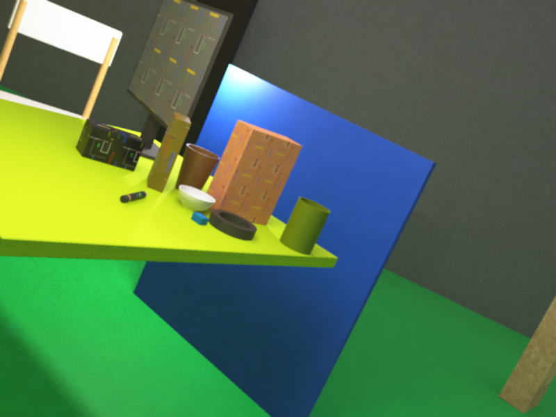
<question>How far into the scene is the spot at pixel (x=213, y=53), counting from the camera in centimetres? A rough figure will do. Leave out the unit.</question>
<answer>158</answer>
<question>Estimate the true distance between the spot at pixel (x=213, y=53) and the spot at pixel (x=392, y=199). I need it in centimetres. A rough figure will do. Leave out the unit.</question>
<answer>65</answer>
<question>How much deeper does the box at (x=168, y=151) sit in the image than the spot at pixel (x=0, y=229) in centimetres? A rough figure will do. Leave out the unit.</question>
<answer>55</answer>
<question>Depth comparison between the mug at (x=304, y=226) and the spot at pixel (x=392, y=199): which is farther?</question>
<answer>spot at pixel (x=392, y=199)</answer>
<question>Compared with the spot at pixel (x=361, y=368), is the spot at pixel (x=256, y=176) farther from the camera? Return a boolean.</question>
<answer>false</answer>
